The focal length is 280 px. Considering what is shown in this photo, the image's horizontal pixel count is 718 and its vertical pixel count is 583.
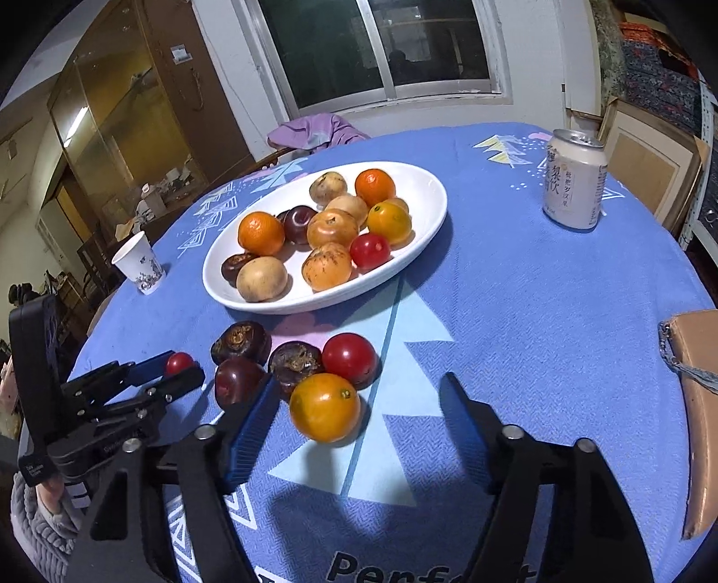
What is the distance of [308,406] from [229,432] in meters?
0.058

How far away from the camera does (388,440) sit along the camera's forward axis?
5.46 inches

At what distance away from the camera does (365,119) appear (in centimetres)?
112.7

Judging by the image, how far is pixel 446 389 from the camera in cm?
10.4

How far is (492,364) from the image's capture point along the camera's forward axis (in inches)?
5.92

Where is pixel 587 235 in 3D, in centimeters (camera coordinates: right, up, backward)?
(22.1, 6.9, -19.6)

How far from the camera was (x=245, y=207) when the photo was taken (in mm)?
435

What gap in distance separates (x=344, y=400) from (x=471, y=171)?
13.17 inches

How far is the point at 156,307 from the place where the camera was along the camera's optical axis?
0.308m

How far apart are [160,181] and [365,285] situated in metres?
1.879

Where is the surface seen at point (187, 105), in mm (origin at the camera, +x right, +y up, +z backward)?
(-765, 887, -794)

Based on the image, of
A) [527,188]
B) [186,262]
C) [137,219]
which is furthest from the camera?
[137,219]

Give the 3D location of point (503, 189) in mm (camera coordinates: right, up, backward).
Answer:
(169, 138, -275)

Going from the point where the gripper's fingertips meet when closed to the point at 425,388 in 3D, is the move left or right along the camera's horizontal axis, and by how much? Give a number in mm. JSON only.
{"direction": "right", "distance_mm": 37}

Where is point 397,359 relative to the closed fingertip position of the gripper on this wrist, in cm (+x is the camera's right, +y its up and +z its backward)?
(2.2, 0.2, -4.3)

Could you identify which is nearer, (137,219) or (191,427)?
(191,427)

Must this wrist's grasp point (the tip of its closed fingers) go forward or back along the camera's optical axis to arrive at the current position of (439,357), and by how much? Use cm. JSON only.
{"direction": "forward", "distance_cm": 3.5}

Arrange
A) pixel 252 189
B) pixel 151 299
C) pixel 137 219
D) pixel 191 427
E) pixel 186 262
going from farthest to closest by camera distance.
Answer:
pixel 137 219 → pixel 252 189 → pixel 186 262 → pixel 151 299 → pixel 191 427

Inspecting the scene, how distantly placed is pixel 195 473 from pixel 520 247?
258 millimetres

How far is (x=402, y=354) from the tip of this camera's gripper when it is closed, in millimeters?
52

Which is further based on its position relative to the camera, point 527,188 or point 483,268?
point 527,188

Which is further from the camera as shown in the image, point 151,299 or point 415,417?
point 151,299

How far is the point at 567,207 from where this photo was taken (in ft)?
0.632

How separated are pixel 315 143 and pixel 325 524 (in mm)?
1155

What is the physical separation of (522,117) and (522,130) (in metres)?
0.895

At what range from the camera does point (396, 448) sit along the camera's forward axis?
0.440 ft

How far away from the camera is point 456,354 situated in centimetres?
16.4
